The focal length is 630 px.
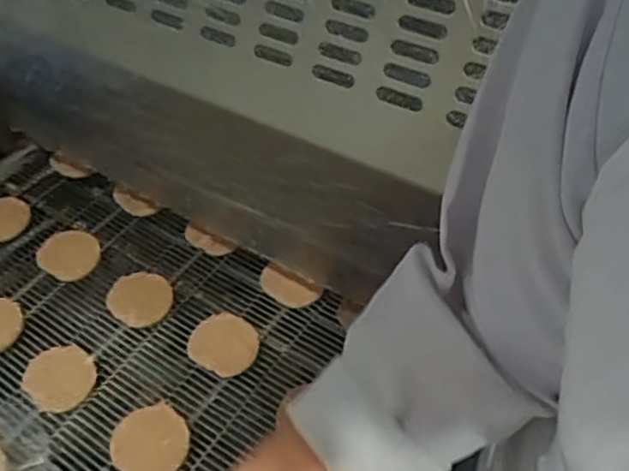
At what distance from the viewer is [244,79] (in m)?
0.542

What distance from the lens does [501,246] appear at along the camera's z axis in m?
0.322

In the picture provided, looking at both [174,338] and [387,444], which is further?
[174,338]

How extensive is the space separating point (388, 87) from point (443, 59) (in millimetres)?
47

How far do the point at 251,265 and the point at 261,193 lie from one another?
13.6cm

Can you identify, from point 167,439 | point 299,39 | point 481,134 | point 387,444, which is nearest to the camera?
point 481,134

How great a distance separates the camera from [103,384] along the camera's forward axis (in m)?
0.620

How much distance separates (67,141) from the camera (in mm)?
750

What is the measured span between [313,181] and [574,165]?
321mm

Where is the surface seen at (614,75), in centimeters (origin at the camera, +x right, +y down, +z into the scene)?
(10.3, -5.5, 21.8)

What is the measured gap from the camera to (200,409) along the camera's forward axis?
604mm

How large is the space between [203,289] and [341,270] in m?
0.175

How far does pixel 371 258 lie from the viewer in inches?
22.29

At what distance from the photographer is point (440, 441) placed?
1.300 feet

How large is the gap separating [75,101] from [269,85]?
0.819ft

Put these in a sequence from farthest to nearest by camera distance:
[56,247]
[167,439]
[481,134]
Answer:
[56,247], [167,439], [481,134]

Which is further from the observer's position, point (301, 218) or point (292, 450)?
point (301, 218)

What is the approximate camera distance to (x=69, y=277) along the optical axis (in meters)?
0.709

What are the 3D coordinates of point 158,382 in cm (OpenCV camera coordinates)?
(-15.3, 14.4, 61.9)

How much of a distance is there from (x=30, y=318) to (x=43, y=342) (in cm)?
3.5

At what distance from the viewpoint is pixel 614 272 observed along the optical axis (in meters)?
0.235

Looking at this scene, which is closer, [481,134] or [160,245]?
[481,134]

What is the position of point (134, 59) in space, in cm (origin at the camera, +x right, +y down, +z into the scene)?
(-16.7, -16.4, 59.0)
